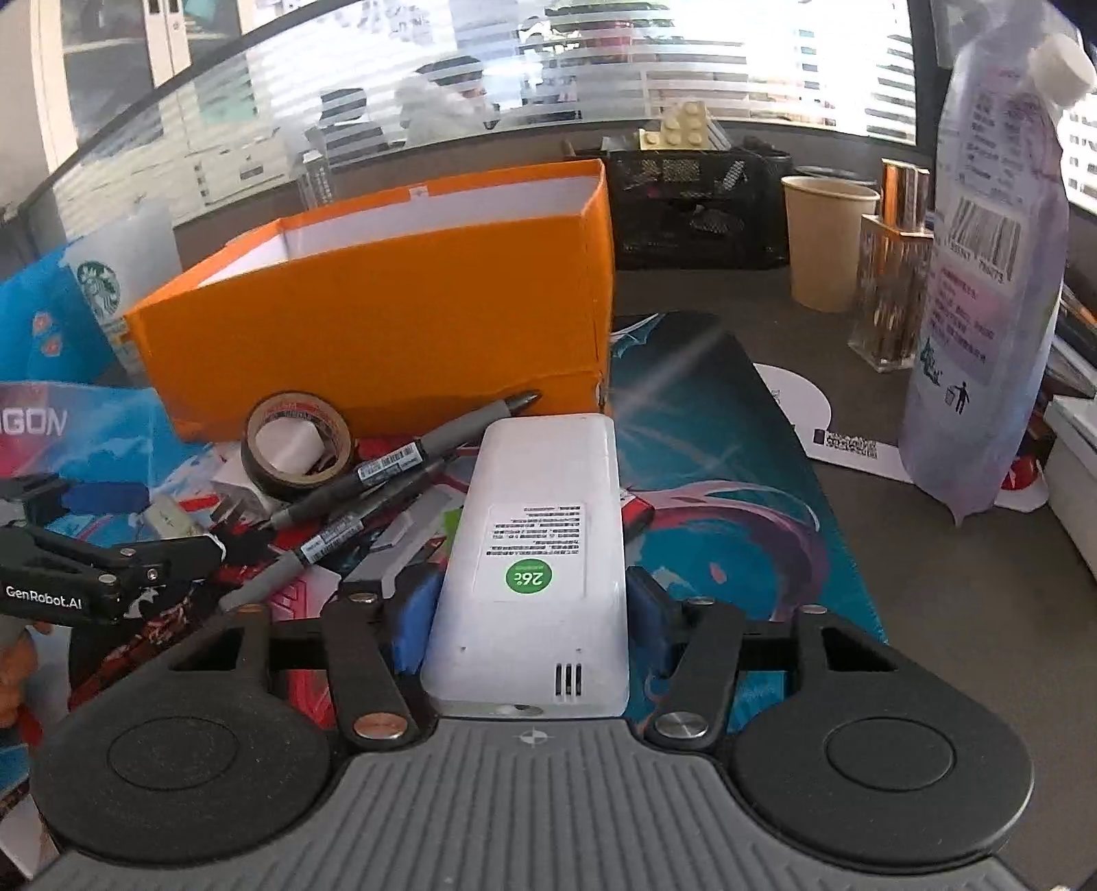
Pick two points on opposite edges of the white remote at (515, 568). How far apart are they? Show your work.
True span ≈ 4.5 cm
Endpoints: (446, 570), (625, 565)
Span in pixels = √((625 - 446)² + (570 - 565)²) = 179 px
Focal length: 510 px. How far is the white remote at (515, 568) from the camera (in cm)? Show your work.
Depth = focal length · true span / span in pixels = 510 · 4.5 / 179 = 12.8 cm
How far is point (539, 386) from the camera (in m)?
0.229
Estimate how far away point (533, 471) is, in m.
0.159
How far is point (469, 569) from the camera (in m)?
0.125
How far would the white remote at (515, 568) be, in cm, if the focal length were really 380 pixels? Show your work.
Depth = focal length · true span / span in pixels = 380 · 4.5 / 179 = 9.6 cm
